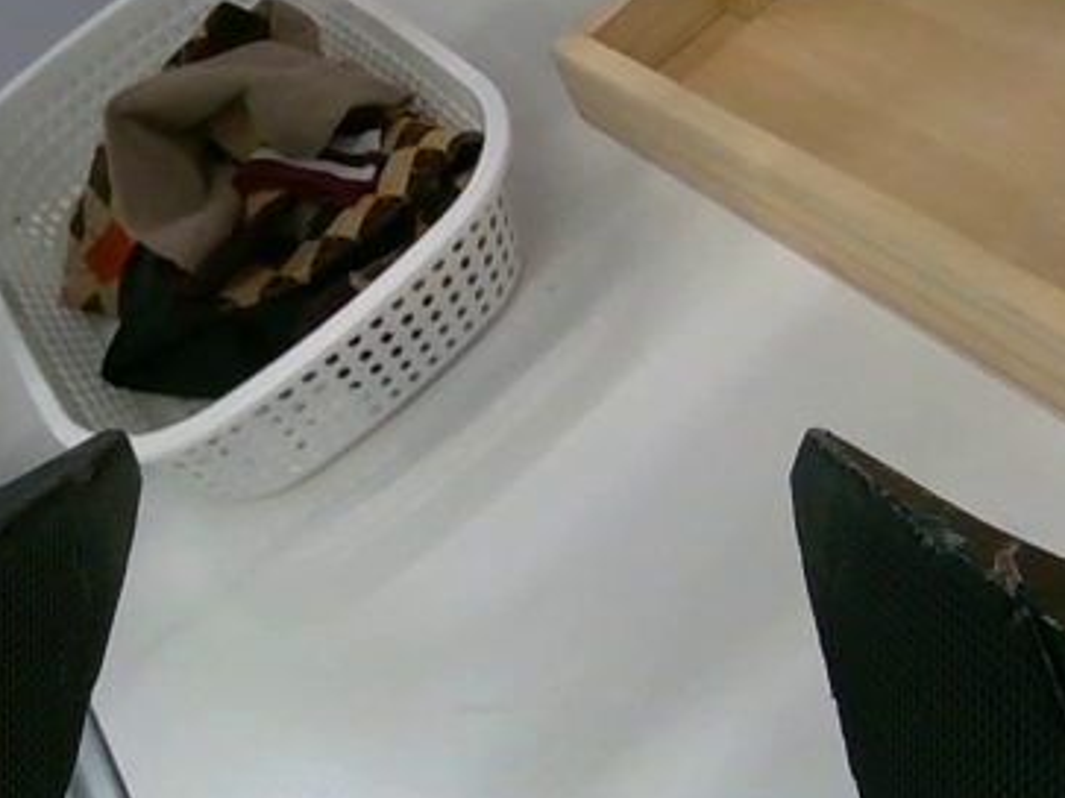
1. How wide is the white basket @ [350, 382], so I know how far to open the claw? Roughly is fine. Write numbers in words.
Two hundred forty millimetres.
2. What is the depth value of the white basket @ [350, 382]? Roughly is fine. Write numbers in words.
Four hundred eighty millimetres.
